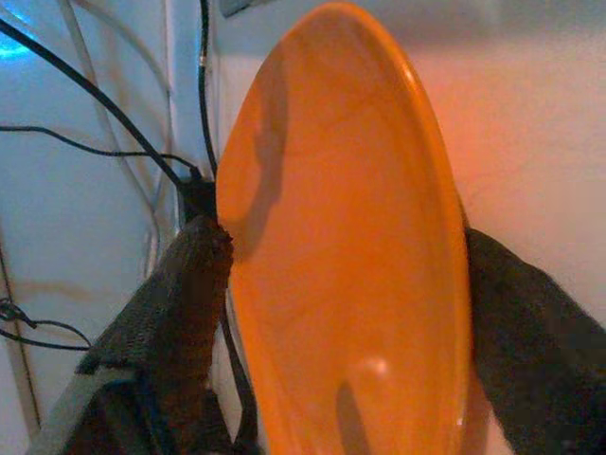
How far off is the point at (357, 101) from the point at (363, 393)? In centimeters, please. about 10.4 centimeters
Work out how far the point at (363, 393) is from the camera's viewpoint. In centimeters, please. about 14.3 centimeters
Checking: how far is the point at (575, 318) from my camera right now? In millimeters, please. about 67 millimeters
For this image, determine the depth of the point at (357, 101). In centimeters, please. about 11.5 centimeters
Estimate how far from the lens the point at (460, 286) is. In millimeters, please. about 84 millimeters
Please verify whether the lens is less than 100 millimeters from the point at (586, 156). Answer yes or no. yes
